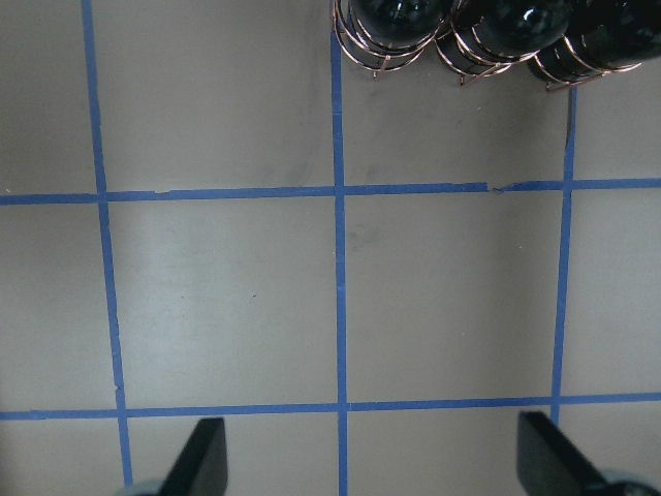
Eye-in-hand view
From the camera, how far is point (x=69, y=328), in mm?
513 millimetres
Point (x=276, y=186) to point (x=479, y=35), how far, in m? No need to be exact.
0.24 metres
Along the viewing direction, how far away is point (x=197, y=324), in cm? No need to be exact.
51 centimetres
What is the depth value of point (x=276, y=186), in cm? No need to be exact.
49 centimetres
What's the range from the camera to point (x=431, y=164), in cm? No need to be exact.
49 centimetres
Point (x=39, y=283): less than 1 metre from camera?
Yes
